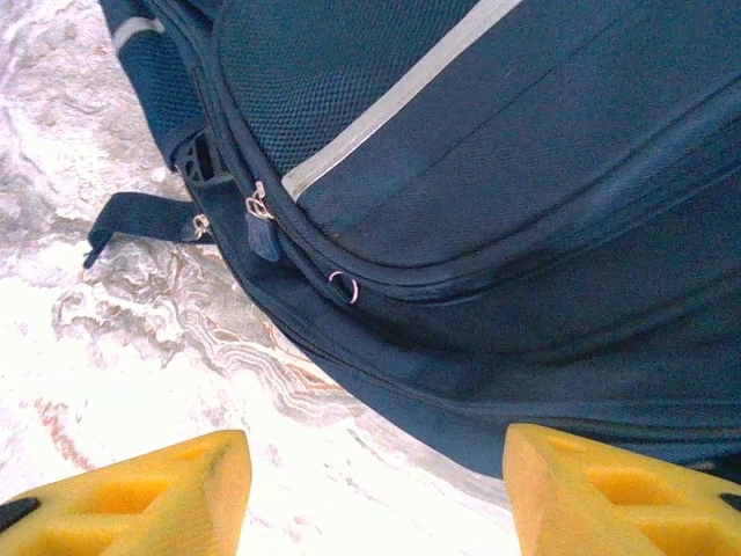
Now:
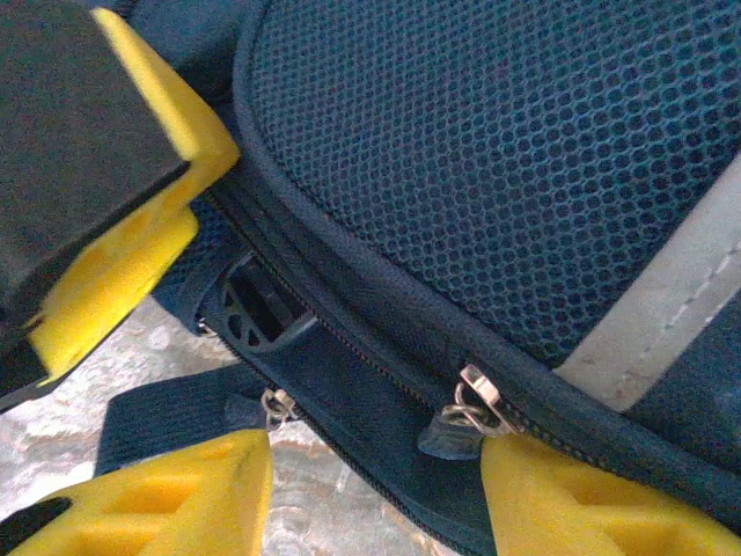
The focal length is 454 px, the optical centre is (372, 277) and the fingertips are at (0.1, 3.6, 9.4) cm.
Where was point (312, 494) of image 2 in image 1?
[216, 288]
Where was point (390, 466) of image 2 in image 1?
[243, 264]
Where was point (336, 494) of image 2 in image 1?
[230, 290]
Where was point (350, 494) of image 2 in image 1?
[237, 292]
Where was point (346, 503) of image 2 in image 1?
[234, 297]
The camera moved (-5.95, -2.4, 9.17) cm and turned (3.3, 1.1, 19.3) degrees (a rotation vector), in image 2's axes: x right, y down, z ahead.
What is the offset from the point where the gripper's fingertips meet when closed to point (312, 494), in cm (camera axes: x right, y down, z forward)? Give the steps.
Match in image 1: (216, 288)
Lens distortion: small
With the camera's turn undone = (216, 288) rotated by (-3.3, -1.1, -19.3) degrees = (222, 367)
Parallax in y = 367 − 494 = -127 px
Pixels from centre = 367 − 277 = 90 px
Depth = (focal length × move down − pixels from centre × move ahead) ÷ parallax = (454 × (-2.4) − 90 × 9.17) ÷ (-127) = (-1089.6 − 825.3) ÷ (-127) = -1914.9 ÷ (-127) = 15.1 cm
Right of the camera = (x − centre x) × depth ÷ focal length = (312 − 372) × 15.1 ÷ 454 = -2.0 cm
Down from the camera = (y − centre y) × depth ÷ focal length = (494 − 277) × 15.1 ÷ 454 = 7.2 cm
From the fingertips = (right, down, depth) − fingertips = (-2.0, 7.2, 15.1) − (0.1, 3.6, 9.4) = (-2.1, 3.6, 5.7) cm
Would the fingertips close on that exact spot? no
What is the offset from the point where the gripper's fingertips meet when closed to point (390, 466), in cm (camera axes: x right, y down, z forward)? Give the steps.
Match in image 1: (243, 264)
Lens distortion: small
With the camera's turn undone = (243, 264) rotated by (-3.3, -1.1, -19.3) degrees = (241, 335)
Parallax in x = 241 − 390 = -149 px
Pixels from centre = 241 − 372 = -131 px
Depth = (focal length × move right − pixels from centre × move ahead) ÷ parallax = (454 × (-5.95) − (-131) × 9.17) ÷ (-149) = (-2701.3 − (-1201.27)) ÷ (-149) = -1500.03 ÷ (-149) = 10.1 cm
Right of the camera = (x − centre x) × depth ÷ focal length = (390 − 372) × 10.1 ÷ 454 = 0.4 cm
Down from the camera = (y − centre y) × depth ÷ focal length = (466 − 277) × 10.1 ÷ 454 = 4.2 cm
From the fingertips = (right, down, depth) − fingertips = (0.4, 4.2, 10.1) − (0.1, 3.6, 9.4) = (0.3, 0.6, 0.7) cm
Would the fingertips close on that exact spot? yes
